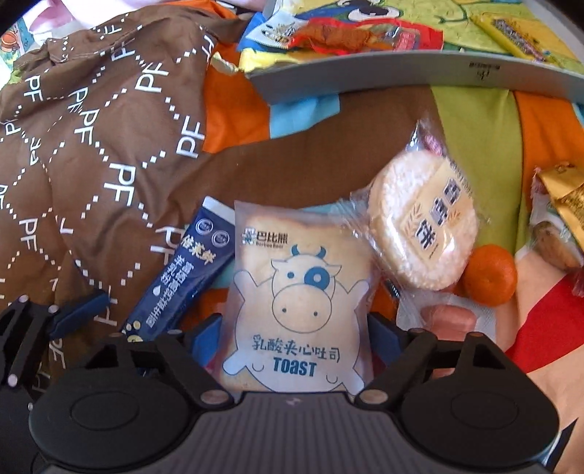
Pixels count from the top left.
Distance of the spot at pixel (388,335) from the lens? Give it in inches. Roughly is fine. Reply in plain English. About 4 inches.
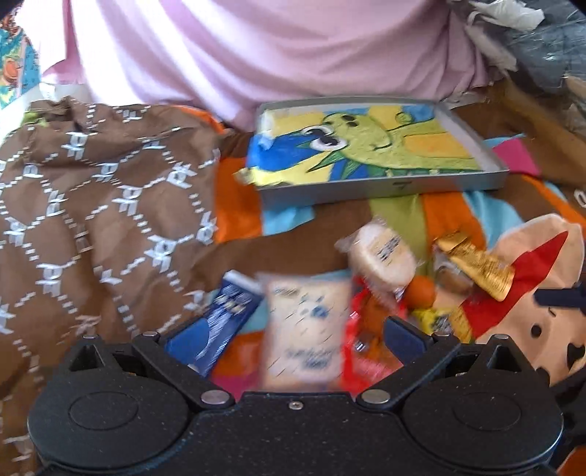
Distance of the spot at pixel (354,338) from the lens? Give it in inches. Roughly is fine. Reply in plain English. About 8 inches.
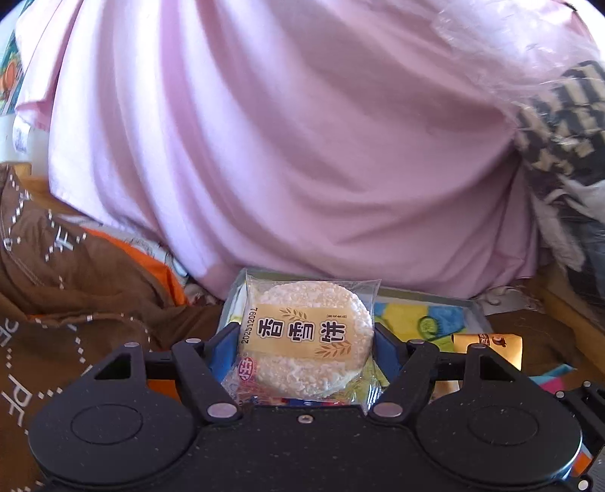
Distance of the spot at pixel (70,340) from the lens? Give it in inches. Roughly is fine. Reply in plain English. About 7 inches.
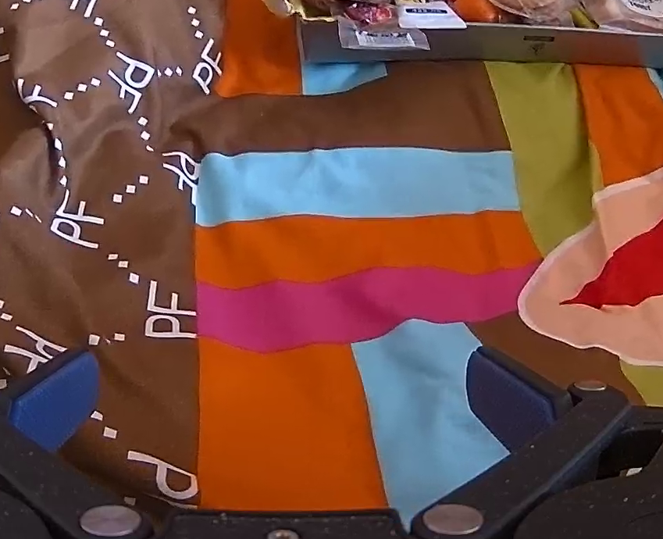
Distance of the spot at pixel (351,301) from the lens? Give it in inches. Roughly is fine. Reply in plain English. About 12 inches.
